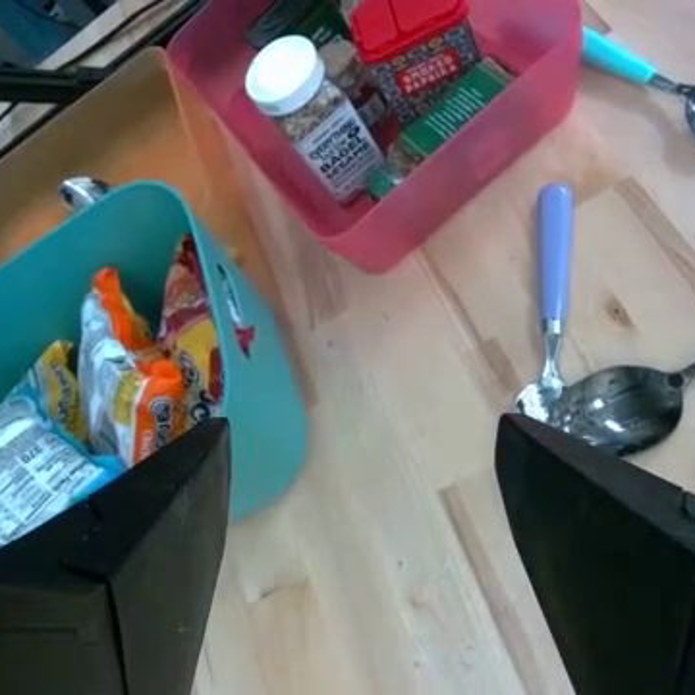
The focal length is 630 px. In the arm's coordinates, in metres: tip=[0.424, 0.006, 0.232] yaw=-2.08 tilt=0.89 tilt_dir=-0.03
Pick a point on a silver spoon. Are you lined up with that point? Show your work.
Silver spoon: at (618, 408)
Spot straight below the gripper: (586, 557)
Offset right in the picture ≈ 0.027 m
Offset up in the picture ≈ 0.065 m
Picture right, in the arm's axes = (cos(yaw), sin(yaw)) = (cos(-2.08), sin(-2.08)) = (-0.487, -0.873)
Picture up, in the arm's axes = (-sin(yaw), cos(yaw)) = (0.873, -0.487)
Move = offset right × picture right + offset up × picture up = 0.027 × (-0.487, -0.873) + 0.065 × (0.873, -0.487) = (0.044, -0.055) m
Goal = tip + move = (0.424, 0.006) + (0.044, -0.055) = (0.468, -0.049) m
Distance to move = √(0.044² + (-0.055)²) = 0.070 m
Lined up (within 0.02 m)? 0.070 ≥ 0.02, so no
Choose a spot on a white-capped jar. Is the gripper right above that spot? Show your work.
White-capped jar: at (296, 97)
Spot straight below the gripper: (586, 557)
Offset right in the picture ≈ -0.095 m
Offset up in the picture ≈ 0.231 m
Picture right, in the arm's axes = (cos(yaw), sin(yaw)) = (cos(-2.08), sin(-2.08)) = (-0.487, -0.873)
Picture up, in the arm's axes = (-sin(yaw), cos(yaw)) = (0.873, -0.487)
Move = offset right × picture right + offset up × picture up = -0.095 × (-0.487, -0.873) + 0.231 × (0.873, -0.487) = (0.248, -0.030) m
Goal = tip + move = (0.424, 0.006) + (0.248, -0.030) = (0.672, -0.024) m
Distance to move = √(0.248² + (-0.030)²) = 0.250 m
Lined up (within 0.02 m)? 0.250 ≥ 0.02, so no
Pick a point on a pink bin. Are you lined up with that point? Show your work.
Pink bin: at (528, 29)
Spot straight below the gripper: (586, 557)
Offset right in the picture ≈ 0.019 m (measured parallel to the ground, though from here the point appears left of the landing spot)
Offset up in the picture ≈ 0.302 m
Picture right, in the arm's axes = (cos(yaw), sin(yaw)) = (cos(-2.08), sin(-2.08)) = (-0.487, -0.873)
Picture up, in the arm's axes = (-sin(yaw), cos(yaw)) = (0.873, -0.487)
Move = offset right × picture right + offset up × picture up = 0.019 × (-0.487, -0.873) + 0.302 × (0.873, -0.487) = (0.254, -0.164) m
Goal = tip + move = (0.424, 0.006) + (0.254, -0.164) = (0.678, -0.158) m
Distance to move = √(0.254² + (-0.164)²) = 0.302 m
Lined up (within 0.02 m)? 0.302 ≥ 0.02, so no
